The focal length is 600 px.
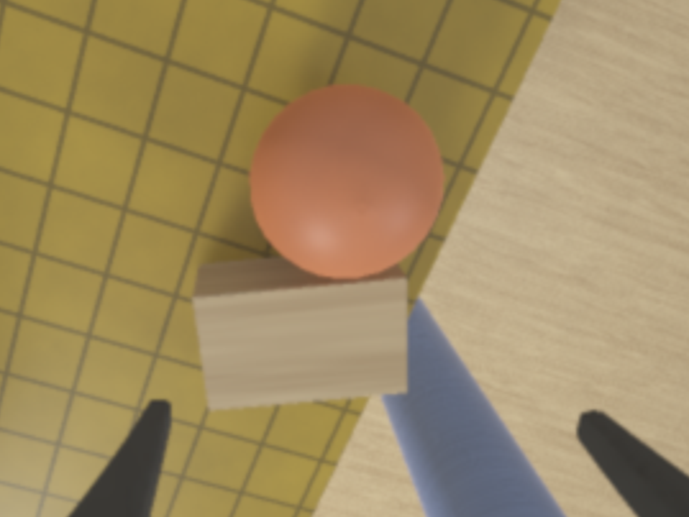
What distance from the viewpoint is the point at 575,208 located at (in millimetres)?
1291

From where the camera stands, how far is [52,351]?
0.252 m

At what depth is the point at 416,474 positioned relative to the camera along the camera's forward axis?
0.489 meters

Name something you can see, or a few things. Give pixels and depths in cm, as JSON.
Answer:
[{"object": "block", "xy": [298, 334], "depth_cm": 23.0}, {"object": "ball", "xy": [347, 180], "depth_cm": 18.0}]

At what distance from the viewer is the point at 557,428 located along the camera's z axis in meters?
1.485

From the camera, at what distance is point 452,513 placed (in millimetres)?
427

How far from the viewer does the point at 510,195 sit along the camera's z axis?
4.130ft

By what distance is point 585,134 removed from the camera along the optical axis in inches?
48.76

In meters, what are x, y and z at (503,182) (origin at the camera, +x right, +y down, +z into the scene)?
(0.300, -0.148, 1.246)

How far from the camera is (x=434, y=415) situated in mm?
509
